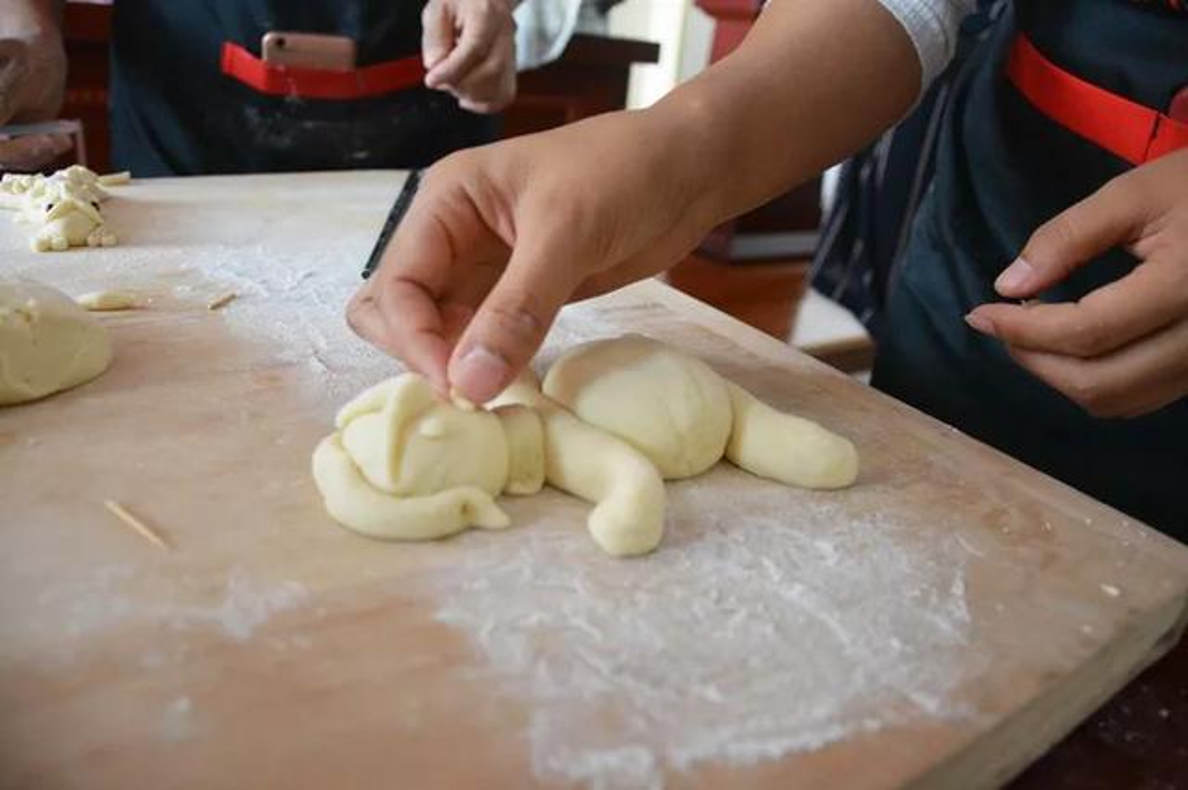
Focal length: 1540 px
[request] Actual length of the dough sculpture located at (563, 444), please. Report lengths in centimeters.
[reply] 23.0 centimeters.
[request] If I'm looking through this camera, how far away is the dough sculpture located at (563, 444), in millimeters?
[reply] 670 millimeters.
